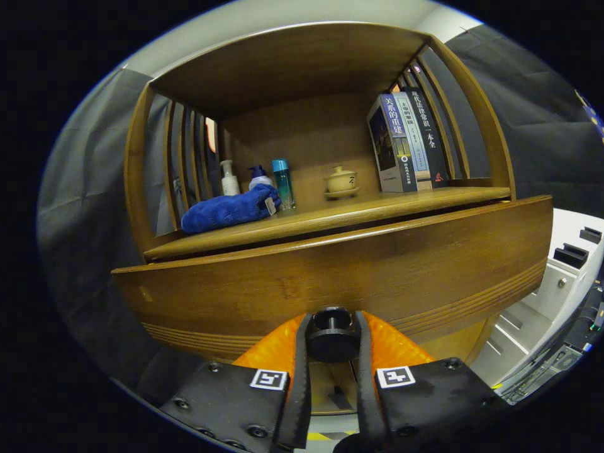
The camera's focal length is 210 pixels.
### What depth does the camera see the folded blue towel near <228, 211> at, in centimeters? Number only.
34.5

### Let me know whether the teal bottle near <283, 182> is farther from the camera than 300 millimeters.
Yes

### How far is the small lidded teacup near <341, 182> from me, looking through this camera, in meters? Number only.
0.470

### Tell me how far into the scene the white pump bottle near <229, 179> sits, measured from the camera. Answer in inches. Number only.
21.7

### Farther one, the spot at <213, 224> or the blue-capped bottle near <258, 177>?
blue-capped bottle near <258, 177>

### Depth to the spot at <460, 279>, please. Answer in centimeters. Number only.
13.4

